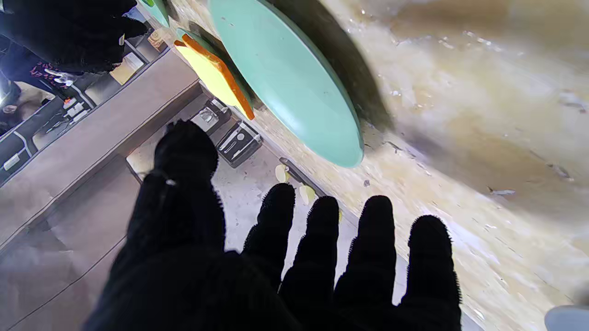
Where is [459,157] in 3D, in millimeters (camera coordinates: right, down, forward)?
(93, -6, 139)

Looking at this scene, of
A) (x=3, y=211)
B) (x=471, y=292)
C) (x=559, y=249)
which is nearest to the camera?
(x=559, y=249)

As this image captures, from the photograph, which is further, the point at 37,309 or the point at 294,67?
the point at 37,309

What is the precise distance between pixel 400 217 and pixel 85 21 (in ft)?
1.28

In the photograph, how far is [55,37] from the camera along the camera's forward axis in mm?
229

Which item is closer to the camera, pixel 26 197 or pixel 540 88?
pixel 540 88

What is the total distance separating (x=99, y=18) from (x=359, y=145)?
11.20 inches

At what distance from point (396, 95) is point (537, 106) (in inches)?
2.51

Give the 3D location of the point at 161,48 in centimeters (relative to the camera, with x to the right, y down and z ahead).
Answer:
(-45.9, -42.8, 88.0)

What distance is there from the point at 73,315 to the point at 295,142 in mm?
661

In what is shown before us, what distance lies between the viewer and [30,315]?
22.91 inches

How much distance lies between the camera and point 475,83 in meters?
0.10

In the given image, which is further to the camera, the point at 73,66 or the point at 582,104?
the point at 73,66

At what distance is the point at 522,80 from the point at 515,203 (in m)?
0.08

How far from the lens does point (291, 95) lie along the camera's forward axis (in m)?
0.25

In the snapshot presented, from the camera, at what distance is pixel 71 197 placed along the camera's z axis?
2.313 feet

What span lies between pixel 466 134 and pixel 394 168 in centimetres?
9.2

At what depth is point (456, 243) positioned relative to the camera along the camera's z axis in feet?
0.76

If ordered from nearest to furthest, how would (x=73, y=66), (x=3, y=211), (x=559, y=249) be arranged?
(x=559, y=249) → (x=73, y=66) → (x=3, y=211)

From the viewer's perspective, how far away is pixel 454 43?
0.307ft

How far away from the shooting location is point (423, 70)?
11.4cm

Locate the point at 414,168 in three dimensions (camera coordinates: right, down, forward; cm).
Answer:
(9.2, 0.0, 18.7)

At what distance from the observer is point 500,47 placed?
8.2 centimetres
